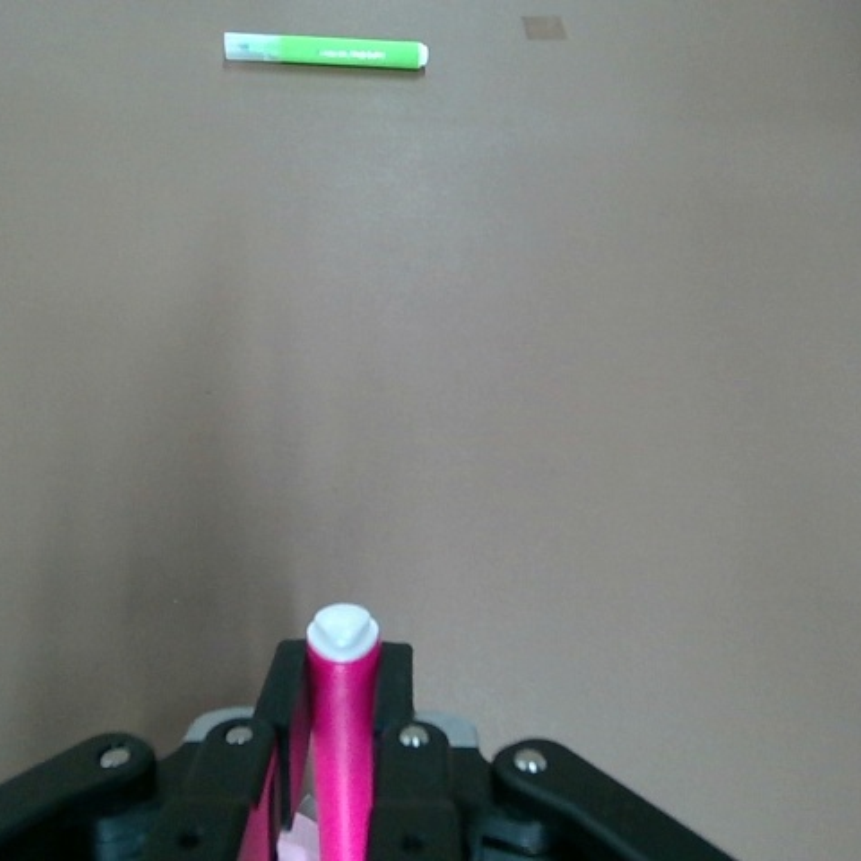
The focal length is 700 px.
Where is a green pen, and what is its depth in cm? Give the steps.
Location: (243, 45)
Edges: (224, 46), (426, 56)
Apparent size = √((426 − 224)² + (56 − 46)²) = 202 px
True size ≈ 13.1 cm
Depth = focal length × true size ÷ apparent size = 700 × 13.1 ÷ 202 = 45.4 cm
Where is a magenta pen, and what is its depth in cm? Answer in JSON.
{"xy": [343, 637], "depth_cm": 14.3}
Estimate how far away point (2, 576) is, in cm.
31.6
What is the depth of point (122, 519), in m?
0.33
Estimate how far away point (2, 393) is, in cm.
34.8
